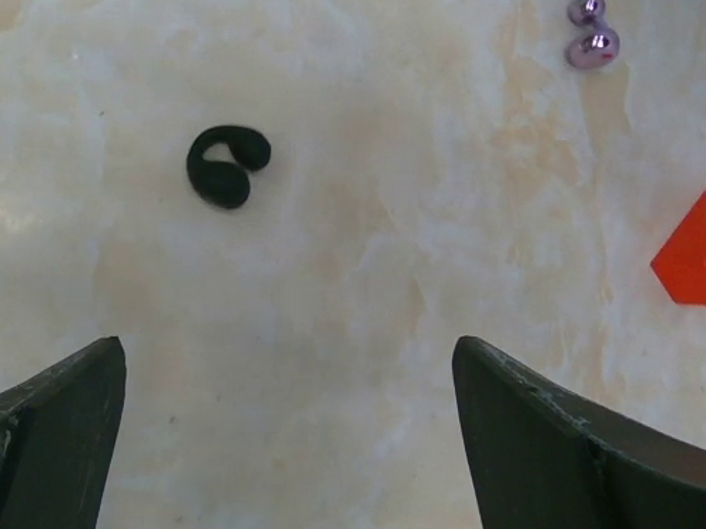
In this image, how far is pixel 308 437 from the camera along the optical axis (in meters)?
0.205

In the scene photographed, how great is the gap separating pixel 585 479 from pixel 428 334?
142 mm

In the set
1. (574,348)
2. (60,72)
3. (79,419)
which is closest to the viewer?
(79,419)

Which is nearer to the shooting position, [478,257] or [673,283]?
[478,257]

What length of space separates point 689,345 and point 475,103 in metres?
0.154

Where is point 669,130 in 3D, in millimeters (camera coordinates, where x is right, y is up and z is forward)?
(139, 59, 281)

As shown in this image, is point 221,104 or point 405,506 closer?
point 221,104

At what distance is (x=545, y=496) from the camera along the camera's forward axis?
9.6cm

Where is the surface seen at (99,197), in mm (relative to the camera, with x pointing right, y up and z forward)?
(-74, 20, 175)

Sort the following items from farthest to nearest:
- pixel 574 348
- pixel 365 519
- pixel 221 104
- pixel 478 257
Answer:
1. pixel 574 348
2. pixel 478 257
3. pixel 365 519
4. pixel 221 104

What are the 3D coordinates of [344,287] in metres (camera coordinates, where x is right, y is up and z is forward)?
(-0.003, -0.008, 0.211)

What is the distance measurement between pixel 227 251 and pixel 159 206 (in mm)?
25

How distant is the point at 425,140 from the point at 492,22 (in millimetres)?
56

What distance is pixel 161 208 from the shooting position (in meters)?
0.183

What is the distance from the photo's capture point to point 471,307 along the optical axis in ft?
0.768

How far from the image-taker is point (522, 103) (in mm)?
245

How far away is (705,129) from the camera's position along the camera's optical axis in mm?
292

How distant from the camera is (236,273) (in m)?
0.193

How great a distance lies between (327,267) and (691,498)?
6.00 inches

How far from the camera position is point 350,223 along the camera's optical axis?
0.694 ft

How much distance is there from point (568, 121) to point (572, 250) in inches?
2.03

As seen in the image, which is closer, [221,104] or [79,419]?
[79,419]

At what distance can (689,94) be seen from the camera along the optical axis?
0.287 m
